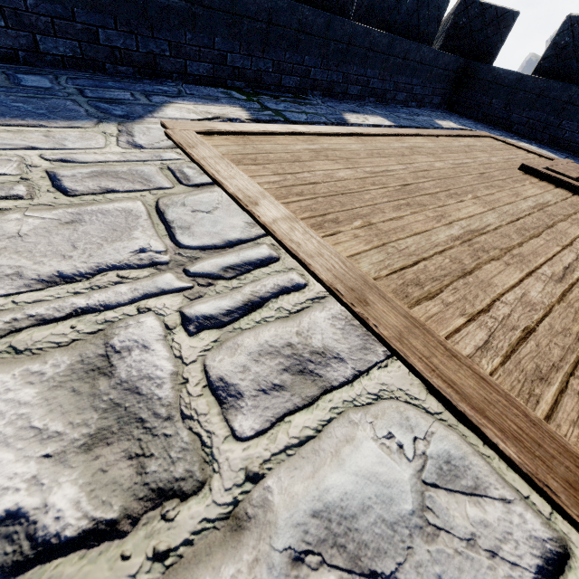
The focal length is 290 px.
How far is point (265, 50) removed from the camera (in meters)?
4.04

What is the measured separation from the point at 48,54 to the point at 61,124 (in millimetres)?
1808

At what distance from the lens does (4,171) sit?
138 centimetres

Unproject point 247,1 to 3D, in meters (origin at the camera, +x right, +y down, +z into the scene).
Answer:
(-0.52, -3.55, 3.56)

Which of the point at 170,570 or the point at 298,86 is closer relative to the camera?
the point at 170,570

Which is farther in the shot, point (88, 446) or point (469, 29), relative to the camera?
point (469, 29)

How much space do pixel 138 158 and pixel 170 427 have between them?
169 cm

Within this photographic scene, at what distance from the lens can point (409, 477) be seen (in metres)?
0.73

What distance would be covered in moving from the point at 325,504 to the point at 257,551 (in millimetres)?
169

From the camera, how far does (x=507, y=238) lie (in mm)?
2010

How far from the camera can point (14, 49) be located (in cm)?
275

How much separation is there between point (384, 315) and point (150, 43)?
13.5ft

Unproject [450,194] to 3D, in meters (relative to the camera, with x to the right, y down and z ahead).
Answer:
(1.37, -0.80, 2.46)

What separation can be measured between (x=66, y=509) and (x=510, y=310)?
172 cm

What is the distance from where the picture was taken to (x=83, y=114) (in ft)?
7.03

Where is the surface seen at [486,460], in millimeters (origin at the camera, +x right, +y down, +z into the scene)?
(548, 475, 806)

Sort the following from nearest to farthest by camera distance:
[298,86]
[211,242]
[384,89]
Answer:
1. [211,242]
2. [298,86]
3. [384,89]

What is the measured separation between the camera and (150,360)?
2.71ft

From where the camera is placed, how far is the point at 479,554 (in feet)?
2.11

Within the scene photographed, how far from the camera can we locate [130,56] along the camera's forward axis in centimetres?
326

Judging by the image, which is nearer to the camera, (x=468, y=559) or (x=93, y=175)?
(x=468, y=559)

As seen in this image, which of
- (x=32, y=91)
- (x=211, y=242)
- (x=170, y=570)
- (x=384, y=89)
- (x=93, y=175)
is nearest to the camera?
(x=170, y=570)

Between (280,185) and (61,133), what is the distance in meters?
1.41
